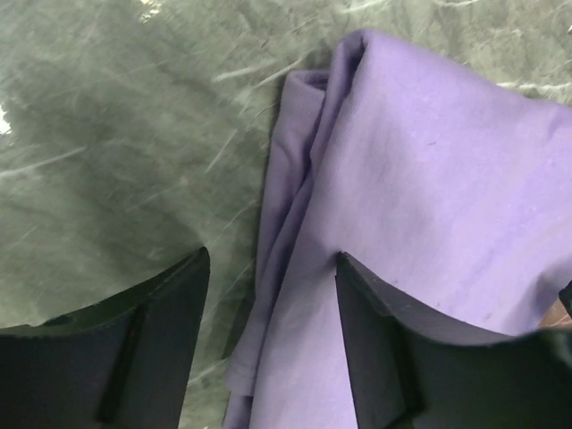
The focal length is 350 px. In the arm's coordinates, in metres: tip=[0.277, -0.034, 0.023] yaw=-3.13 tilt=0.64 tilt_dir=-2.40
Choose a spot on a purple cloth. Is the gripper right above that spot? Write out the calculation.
Purple cloth: at (420, 169)
Going straight down, the gripper lands at: (270, 258)
Error right in the picture ≈ 0.062 m
Error up in the picture ≈ 0.035 m
Picture right, in the arm's axes = (cos(yaw), sin(yaw)) = (cos(-3.13), sin(-3.13)) = (-1.000, -0.012)
Picture up, in the arm's axes = (-sin(yaw), cos(yaw)) = (0.012, -1.000)
Move = error right * picture right + error up * picture up = 0.062 * (-1.000, -0.012) + 0.035 * (0.012, -1.000) = (-0.062, -0.036) m
Target = tip + move = (0.277, -0.034) + (-0.062, -0.036) = (0.215, -0.070) m
Distance to move = sqrt((-0.062)^2 + (-0.036)^2) = 0.072 m
Lined up (within 0.02 m)? 0.072 >= 0.02, so no
